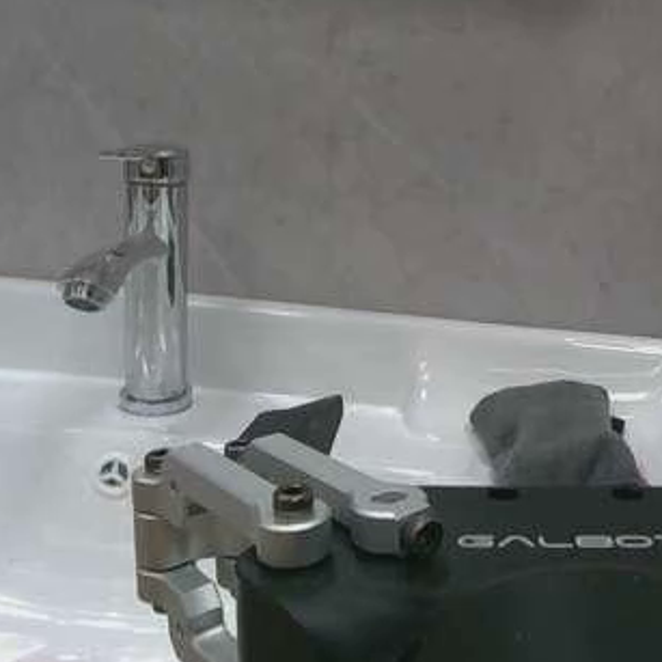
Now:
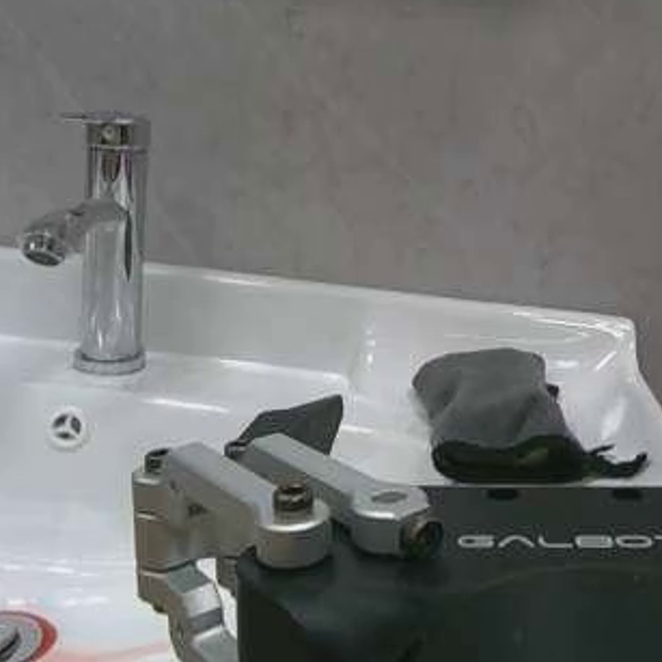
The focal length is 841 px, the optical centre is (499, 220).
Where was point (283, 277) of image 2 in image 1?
[331, 306]
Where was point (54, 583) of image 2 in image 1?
[108, 640]
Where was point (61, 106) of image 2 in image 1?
[99, 136]
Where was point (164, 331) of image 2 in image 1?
[211, 366]
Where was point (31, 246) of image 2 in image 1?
[71, 293]
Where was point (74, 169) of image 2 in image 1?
[113, 205]
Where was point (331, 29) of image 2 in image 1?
[374, 46]
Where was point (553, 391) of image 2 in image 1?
[618, 426]
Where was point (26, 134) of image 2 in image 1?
[64, 165]
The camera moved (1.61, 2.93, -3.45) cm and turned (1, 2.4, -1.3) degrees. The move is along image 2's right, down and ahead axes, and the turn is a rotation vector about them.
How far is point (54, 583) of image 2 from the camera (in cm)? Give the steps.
Same point in image 1: (108, 640)
Lens distortion: small
Corrected for the turn = (108, 640) rotated by (-1, -2.4, 1.3) degrees = (51, 658)
Shift in y = 658 − 583 = 75 px
Pixels from centre = 658 − 220 = 438 px
Depth = (focal length × move down − pixels from centre × move ahead) ÷ shift = (841 × 2.93 − 438 × (-3.45)) ÷ 75 = (2464.13 − (-1511.1)) ÷ 75 = 3975.23 ÷ 75 = 53.0 cm
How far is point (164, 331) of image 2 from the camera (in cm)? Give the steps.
Same point in image 1: (211, 366)
Lens distortion: small
Corrected for the turn = (211, 366) rotated by (-1, -2.4, 1.3) degrees = (167, 376)
Shift in y = 376 − 331 = 45 px
Pixels from centre = 376 − 220 = 156 px
Depth = (focal length × move down − pixels from centre × move ahead) ÷ shift = (841 × 2.93 − 156 × (-3.45)) ÷ 45 = (2464.13 − (-538.2)) ÷ 45 = 3002.33 ÷ 45 = 66.7 cm
